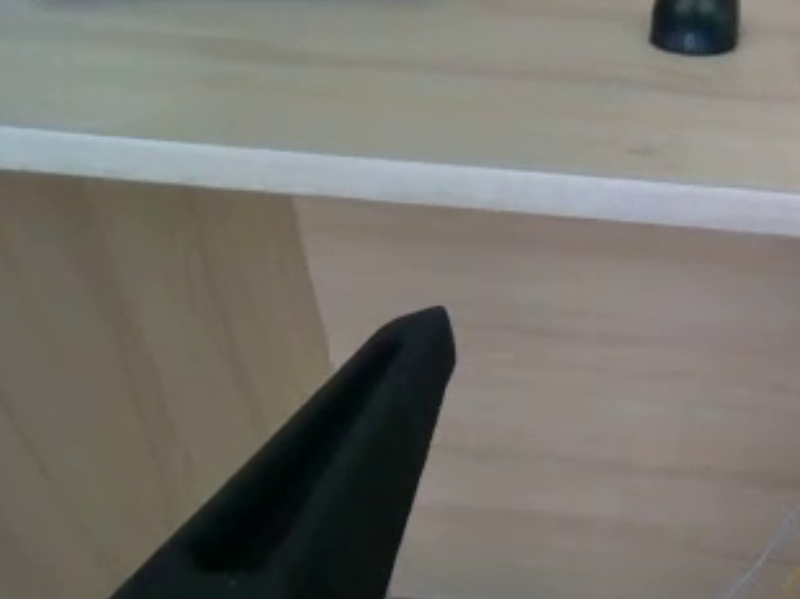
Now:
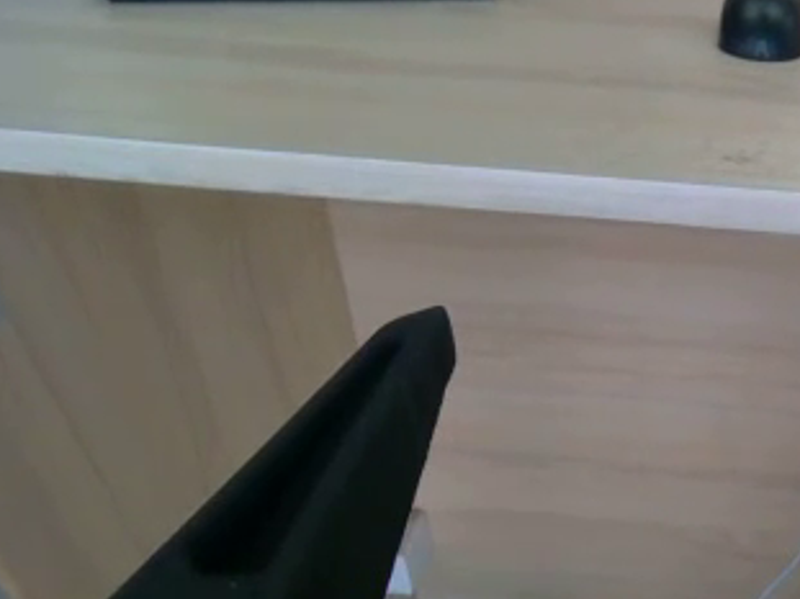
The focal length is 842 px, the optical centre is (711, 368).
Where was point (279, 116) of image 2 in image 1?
[192, 108]
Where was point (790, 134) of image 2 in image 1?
[705, 128]
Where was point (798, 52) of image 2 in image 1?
[728, 46]
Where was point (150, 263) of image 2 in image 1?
[97, 256]
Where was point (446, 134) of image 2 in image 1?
[356, 127]
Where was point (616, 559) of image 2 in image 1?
[587, 556]
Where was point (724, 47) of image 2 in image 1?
[654, 41]
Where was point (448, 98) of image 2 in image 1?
[366, 92]
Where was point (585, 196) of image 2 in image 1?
[489, 189]
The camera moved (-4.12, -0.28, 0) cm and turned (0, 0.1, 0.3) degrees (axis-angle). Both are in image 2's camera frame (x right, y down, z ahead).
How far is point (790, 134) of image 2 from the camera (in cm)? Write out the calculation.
Match in image 1: (705, 128)
Lens distortion: small
Corrected for the turn = (705, 128) rotated by (0, -0.1, -0.3) degrees = (702, 128)
Disparity in x = 702 - 790 = -88 px
Pixels from centre = 702 - 711 = -9 px
Depth = (focal length × move right - pixels from centre × move ahead) / disparity = (842 × (-4.12) - (-9) × 0) / (-88) = (-3469.04 - 0) / (-88) = -3469.04 / (-88) = 39.4 cm
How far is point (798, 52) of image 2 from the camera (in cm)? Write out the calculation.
Match in image 1: (728, 46)
Lens distortion: small
Corrected for the turn = (728, 46) rotated by (0, -0.1, -0.3) degrees = (725, 46)
Disparity in x = 725 - 798 = -73 px
Pixels from centre = 725 - 711 = 14 px
Depth = (focal length × move right - pixels from centre × move ahead) / disparity = (842 × (-4.12) - 14 × 0) / (-73) = (-3469.04 - 0) / (-73) = -3469.04 / (-73) = 47.5 cm
